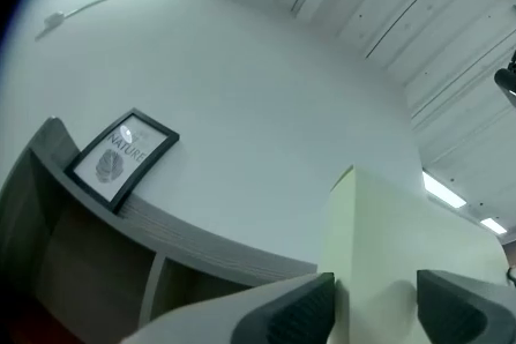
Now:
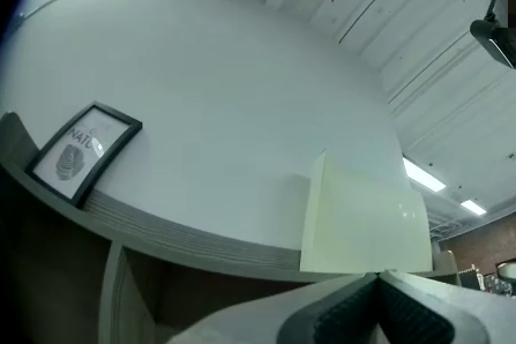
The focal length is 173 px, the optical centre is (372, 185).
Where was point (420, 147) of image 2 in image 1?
[442, 162]
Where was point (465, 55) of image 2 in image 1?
[490, 73]
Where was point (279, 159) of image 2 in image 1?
[307, 177]
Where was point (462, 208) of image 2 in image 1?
[482, 226]
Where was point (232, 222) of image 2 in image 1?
[261, 233]
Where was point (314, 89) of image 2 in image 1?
[341, 107]
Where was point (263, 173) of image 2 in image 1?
[292, 190]
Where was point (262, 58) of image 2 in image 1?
[293, 75]
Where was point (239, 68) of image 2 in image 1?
[271, 85]
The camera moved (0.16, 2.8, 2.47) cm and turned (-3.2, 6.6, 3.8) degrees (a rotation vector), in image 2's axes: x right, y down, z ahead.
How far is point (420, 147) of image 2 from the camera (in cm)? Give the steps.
In image 1: (442, 162)
Lens distortion: small
With the camera's turn undone = (442, 162) rotated by (3.2, -6.6, -3.8) degrees = (418, 149)
Shift in x = 418 - 420 = -2 px, too small to triangulate
Depth by eye ≈ 228.5 cm
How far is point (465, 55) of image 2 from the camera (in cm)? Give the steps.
In image 1: (490, 73)
Lens distortion: too large to triangulate
Depth by eye ≈ 129.6 cm
